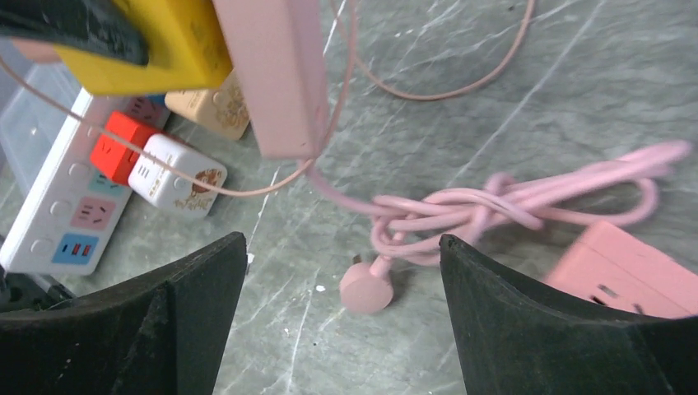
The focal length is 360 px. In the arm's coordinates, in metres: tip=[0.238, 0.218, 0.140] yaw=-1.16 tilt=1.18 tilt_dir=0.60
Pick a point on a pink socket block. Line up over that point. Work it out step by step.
Pink socket block: pixel (614, 271)
Where the gripper would land: (410, 260)
Error right in the picture: about 0.105 m
Error up in the picture: about -0.012 m
Picture right, in the arm's axes = (cos(yaw), sin(yaw)) = (cos(-1.16), sin(-1.16)) = (0.399, -0.917)
Picture up, in the arm's axes = (-sin(yaw), cos(yaw)) = (0.917, 0.399)
Move = error right * picture right + error up * picture up = 0.105 * (0.399, -0.917) + (-0.012) * (0.917, 0.399) = (0.031, -0.101) m
Target = tip + move = (0.238, 0.218) + (0.031, -0.101) = (0.269, 0.117) m
Distance to move = sqrt(0.031^2 + (-0.101)^2) = 0.106 m
Lined up before the move (within 0.02 m)? 0.106 >= 0.02, so no
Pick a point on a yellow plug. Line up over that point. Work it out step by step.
Yellow plug: pixel (190, 65)
Where the gripper would land: (410, 260)
Error right in the picture: about -0.029 m
Error up in the picture: about 0.055 m
Picture right, in the arm's axes = (cos(yaw), sin(yaw)) = (cos(-1.16), sin(-1.16)) = (0.399, -0.917)
Picture up, in the arm's axes = (-sin(yaw), cos(yaw)) = (0.917, 0.399)
Move = error right * picture right + error up * picture up = -0.029 * (0.399, -0.917) + 0.055 * (0.917, 0.399) = (0.039, 0.049) m
Target = tip + move = (0.238, 0.218) + (0.039, 0.049) = (0.277, 0.267) m
Distance to move = sqrt(0.039^2 + 0.049^2) = 0.063 m
Lined up before the move (within 0.02 m)? 0.063 >= 0.02, so no
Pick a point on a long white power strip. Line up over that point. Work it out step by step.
Long white power strip: pixel (59, 234)
Where the gripper would land: (410, 260)
Error right in the picture: about -0.356 m
Error up in the picture: about 0.036 m
Picture right, in the arm's axes = (cos(yaw), sin(yaw)) = (cos(-1.16), sin(-1.16)) = (0.399, -0.917)
Picture up, in the arm's axes = (-sin(yaw), cos(yaw)) = (0.917, 0.399)
Move = error right * picture right + error up * picture up = -0.356 * (0.399, -0.917) + 0.036 * (0.917, 0.399) = (-0.109, 0.341) m
Target = tip + move = (0.238, 0.218) + (-0.109, 0.341) = (0.129, 0.559) m
Distance to move = sqrt((-0.109)^2 + 0.341^2) = 0.358 m
Lined up before the move (within 0.02 m)? 0.358 >= 0.02, so no
